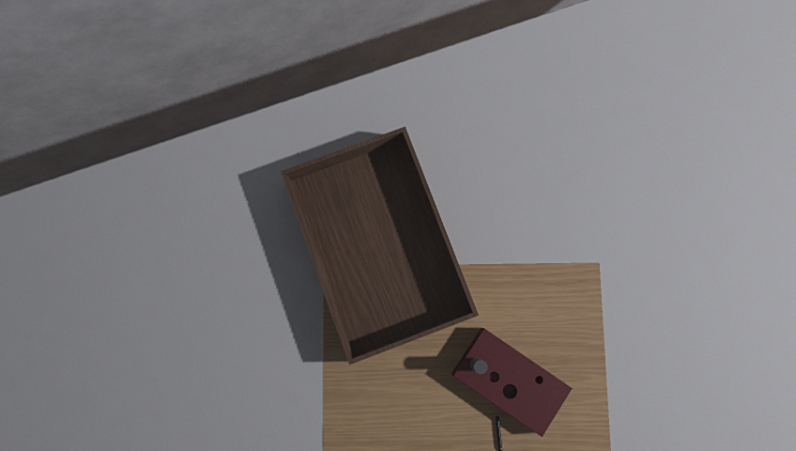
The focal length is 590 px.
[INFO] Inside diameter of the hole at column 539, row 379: 0.008 m
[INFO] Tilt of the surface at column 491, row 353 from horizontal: 0°
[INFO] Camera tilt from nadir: 8°
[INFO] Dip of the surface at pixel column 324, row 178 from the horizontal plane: 0°
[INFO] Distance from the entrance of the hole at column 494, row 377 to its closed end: 0.007 m
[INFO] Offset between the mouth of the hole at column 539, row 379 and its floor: 0.015 m
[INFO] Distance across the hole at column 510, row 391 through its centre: 0.015 m
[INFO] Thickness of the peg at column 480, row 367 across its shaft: 0.014 m
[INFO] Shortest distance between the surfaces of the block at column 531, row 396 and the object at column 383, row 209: 0.016 m
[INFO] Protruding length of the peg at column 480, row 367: 0.030 m
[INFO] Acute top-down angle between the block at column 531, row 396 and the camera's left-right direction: 34°
